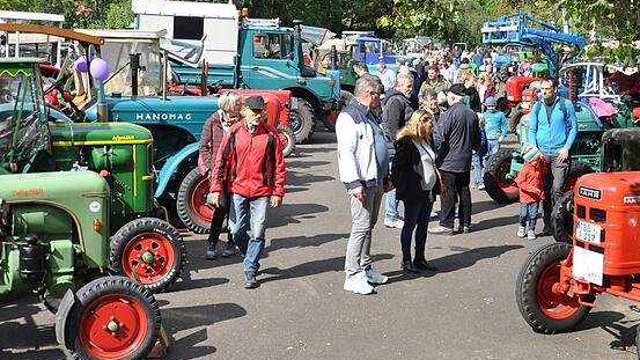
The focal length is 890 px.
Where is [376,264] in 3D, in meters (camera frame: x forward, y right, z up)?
(8.84, 0.56, -0.84)

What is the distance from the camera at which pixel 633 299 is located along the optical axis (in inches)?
241

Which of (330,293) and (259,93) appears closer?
(330,293)

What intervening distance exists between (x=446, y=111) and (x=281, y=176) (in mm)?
3239

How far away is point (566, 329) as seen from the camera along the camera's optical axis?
22.2ft

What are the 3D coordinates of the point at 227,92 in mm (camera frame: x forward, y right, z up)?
(9774, -1022, 971)

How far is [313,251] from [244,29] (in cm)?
1073

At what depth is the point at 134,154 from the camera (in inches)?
343

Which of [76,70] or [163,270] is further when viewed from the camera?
[76,70]

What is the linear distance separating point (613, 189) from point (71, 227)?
12.2 ft

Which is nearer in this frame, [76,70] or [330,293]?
[330,293]

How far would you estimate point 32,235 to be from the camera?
5.93 meters

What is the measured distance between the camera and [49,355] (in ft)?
20.0

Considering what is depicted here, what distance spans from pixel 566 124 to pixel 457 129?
1.22 m

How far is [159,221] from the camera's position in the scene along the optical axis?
25.7 ft

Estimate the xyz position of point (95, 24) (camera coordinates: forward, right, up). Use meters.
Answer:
(40.58, -10.32, 7.13)

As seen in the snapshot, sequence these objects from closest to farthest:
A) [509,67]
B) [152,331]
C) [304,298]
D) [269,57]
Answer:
[152,331]
[304,298]
[269,57]
[509,67]

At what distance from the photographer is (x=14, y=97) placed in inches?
307

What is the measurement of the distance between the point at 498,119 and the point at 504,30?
11418 millimetres

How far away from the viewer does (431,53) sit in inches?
1447

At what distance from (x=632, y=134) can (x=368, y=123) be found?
4755 millimetres

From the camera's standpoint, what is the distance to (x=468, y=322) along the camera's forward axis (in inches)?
277

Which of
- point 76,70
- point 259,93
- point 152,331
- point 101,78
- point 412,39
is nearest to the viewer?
point 152,331
